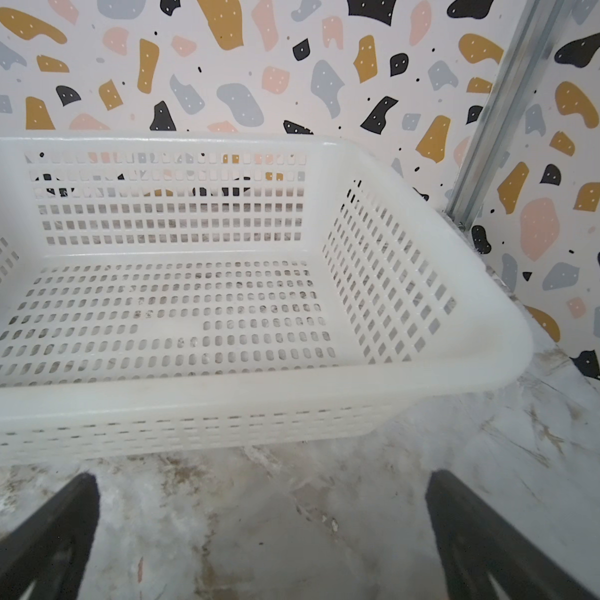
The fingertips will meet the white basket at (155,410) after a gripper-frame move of 3.6 cm to the left, 0.9 cm up and 1.9 cm forward.
